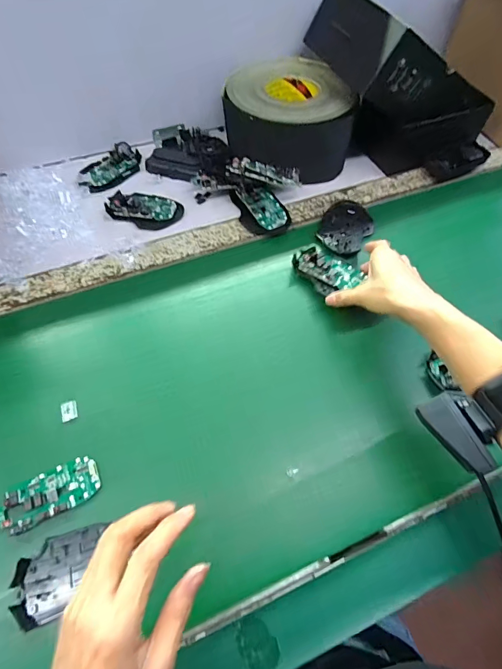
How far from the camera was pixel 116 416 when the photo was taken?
42.5 centimetres

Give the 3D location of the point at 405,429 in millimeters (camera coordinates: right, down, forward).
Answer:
(180, 111, 437)

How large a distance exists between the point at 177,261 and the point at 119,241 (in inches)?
3.65

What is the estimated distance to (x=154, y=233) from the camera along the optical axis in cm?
54.8

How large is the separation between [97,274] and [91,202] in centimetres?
14.1

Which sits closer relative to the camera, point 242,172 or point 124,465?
point 124,465

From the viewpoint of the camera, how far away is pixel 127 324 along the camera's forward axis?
47.0cm

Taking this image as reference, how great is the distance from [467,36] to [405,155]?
11.10 inches

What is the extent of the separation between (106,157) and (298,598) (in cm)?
66.3

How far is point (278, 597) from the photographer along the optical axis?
0.335 meters

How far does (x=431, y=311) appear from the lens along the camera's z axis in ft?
1.136

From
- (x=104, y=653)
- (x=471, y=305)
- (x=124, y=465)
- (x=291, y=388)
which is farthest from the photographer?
(x=471, y=305)

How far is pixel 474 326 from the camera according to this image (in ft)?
1.089

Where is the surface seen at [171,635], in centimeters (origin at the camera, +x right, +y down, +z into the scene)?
(-5.1, 19.3, 24.0)

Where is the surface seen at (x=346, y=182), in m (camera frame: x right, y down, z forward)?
(0.158, -0.251, 0.617)

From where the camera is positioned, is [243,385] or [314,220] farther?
[314,220]

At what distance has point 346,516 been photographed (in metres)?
0.421

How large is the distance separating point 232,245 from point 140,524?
0.386 metres

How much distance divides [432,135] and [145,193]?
0.468m

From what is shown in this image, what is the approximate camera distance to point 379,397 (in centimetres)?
46.2

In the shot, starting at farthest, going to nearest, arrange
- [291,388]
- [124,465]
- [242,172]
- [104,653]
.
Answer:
[242,172], [291,388], [124,465], [104,653]

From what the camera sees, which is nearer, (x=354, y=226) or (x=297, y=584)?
(x=297, y=584)

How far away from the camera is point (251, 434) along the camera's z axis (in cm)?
46.6
